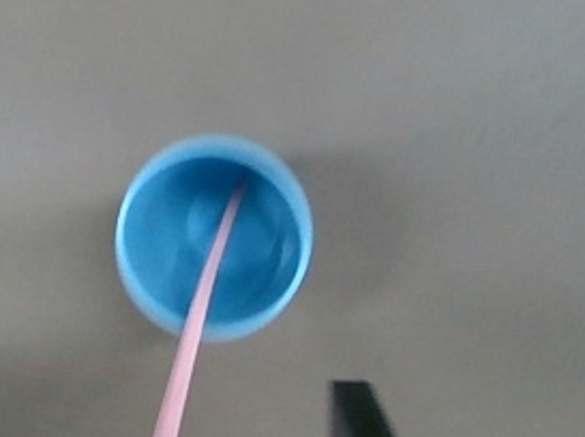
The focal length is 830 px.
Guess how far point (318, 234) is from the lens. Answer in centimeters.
44.3
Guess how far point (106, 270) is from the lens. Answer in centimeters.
44.3
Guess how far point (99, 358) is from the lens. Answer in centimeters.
44.6
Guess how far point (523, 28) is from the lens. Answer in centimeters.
43.9
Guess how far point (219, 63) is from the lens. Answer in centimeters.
44.1
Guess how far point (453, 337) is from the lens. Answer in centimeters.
44.9
